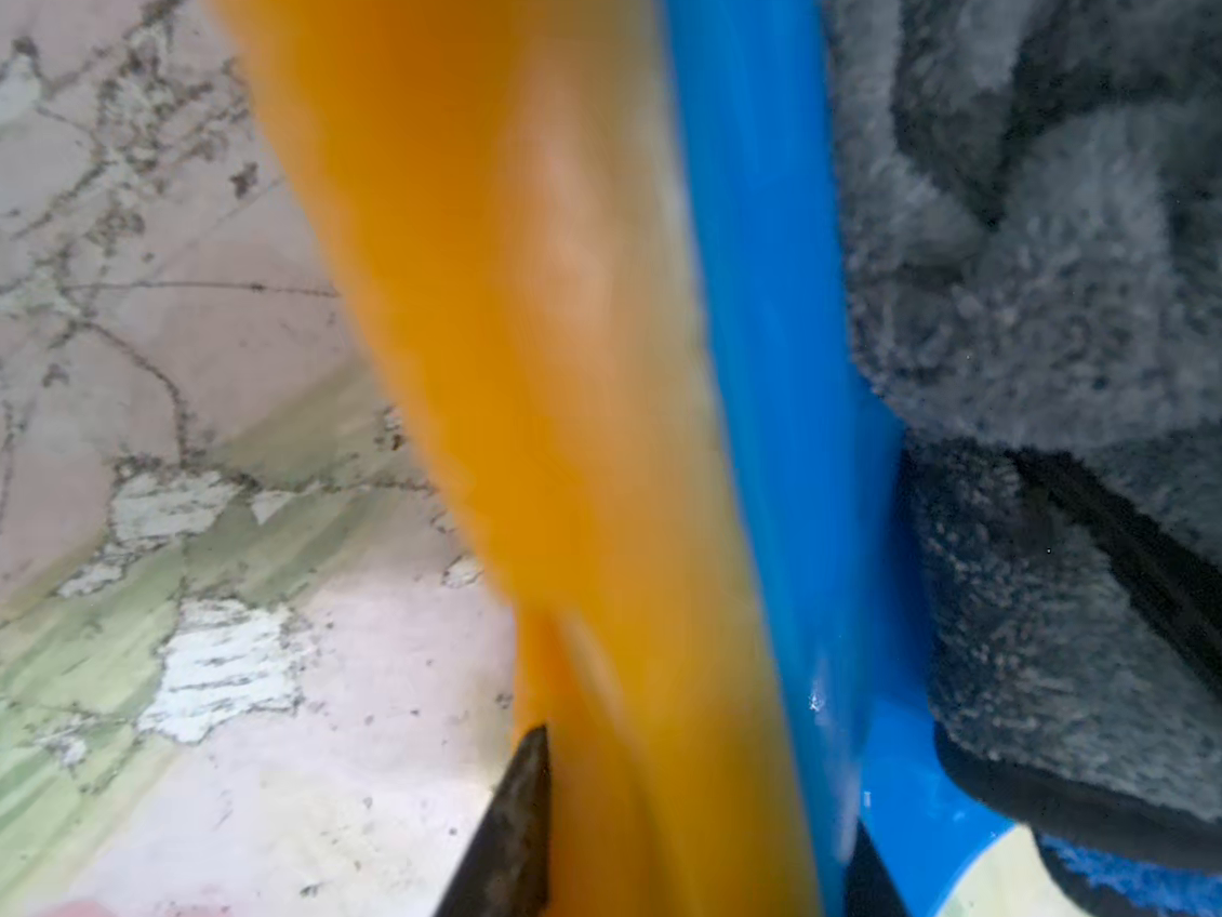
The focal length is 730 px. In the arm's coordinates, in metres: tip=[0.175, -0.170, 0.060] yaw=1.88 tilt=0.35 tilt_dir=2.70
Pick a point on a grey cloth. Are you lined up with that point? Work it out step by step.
Grey cloth: at (1163, 119)
Where the gripper would land: (609, 576)
Gap right in the picture ≈ 0.044 m
Gap up in the picture ≈ 0.075 m
Picture right, in the arm's axes = (cos(yaw), sin(yaw)) = (cos(1.88), sin(1.88)) = (-0.304, 0.953)
Picture up, in the arm's axes = (-sin(yaw), cos(yaw)) = (-0.953, -0.304)
Move = gap right × picture right + gap up × picture up = 0.044 × (-0.304, 0.953) + 0.075 × (-0.953, -0.304) = (-0.085, 0.019) m
Target = tip + move = (0.175, -0.170) + (-0.085, 0.019) = (0.090, -0.151) m
Distance to move = √((-0.085)² + 0.019²) = 0.087 m
Lined up (within 0.02 m)? 0.087 ≥ 0.02, so no
